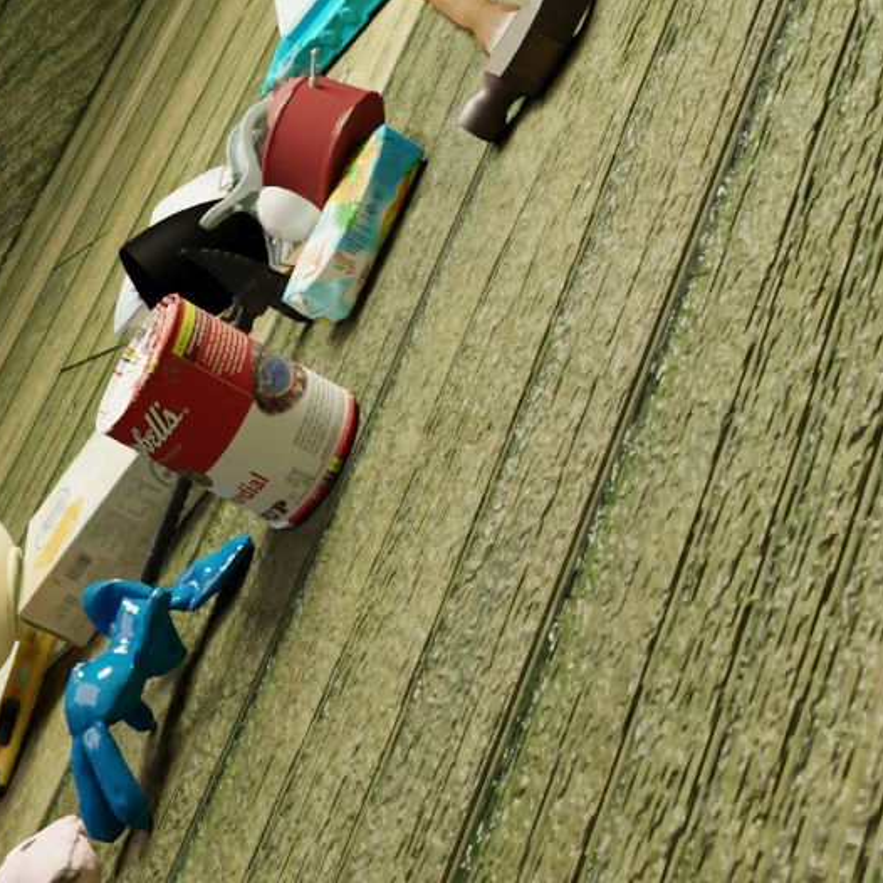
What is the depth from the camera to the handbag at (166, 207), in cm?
131.6
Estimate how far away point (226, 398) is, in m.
0.80
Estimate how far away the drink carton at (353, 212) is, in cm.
95.1
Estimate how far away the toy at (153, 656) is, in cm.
85.6
